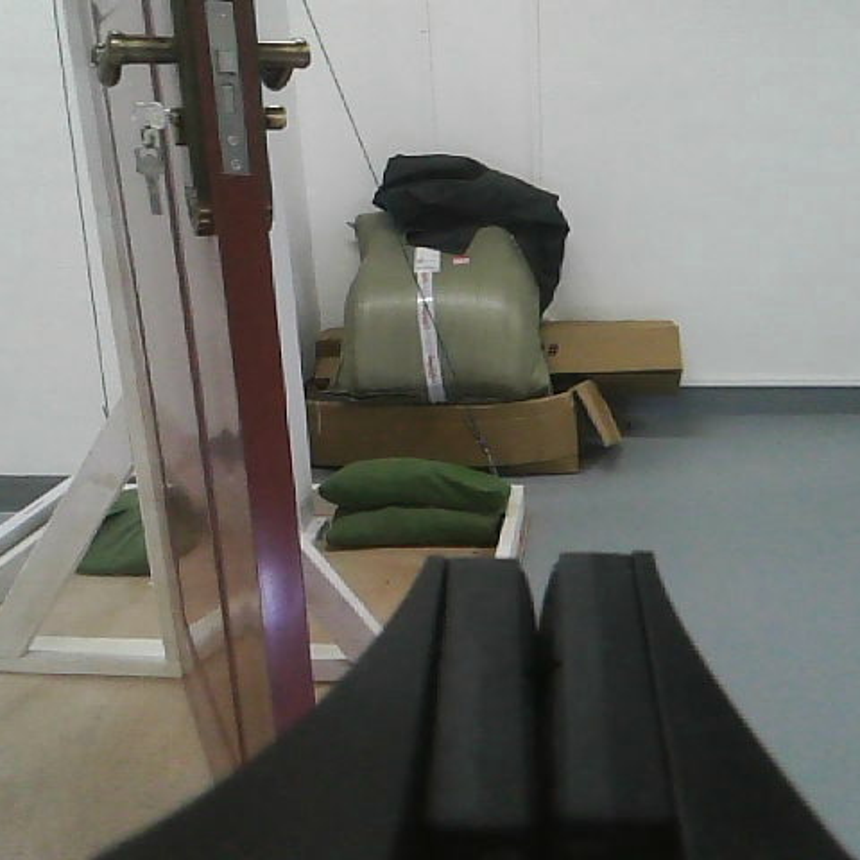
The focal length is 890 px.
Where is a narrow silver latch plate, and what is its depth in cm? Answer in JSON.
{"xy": [224, 97], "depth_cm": 75.8}
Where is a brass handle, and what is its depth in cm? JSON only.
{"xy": [131, 58], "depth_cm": 73.5}
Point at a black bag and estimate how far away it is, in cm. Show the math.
Position in the image: (473, 187)
Opposite edges: (386, 168), (562, 260)
Apparent size = √((562 - 386)² + (260 - 168)²) = 199 px
Real size ≈ 62.3 cm
Depth = focal length × real size / apparent size = 890 × 62.3 / 199 = 278.6 cm
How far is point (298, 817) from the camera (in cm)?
7.2
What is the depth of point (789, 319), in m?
3.052
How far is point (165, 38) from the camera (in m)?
0.748
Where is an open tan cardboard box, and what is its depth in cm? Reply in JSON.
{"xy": [443, 436], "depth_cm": 262.7}
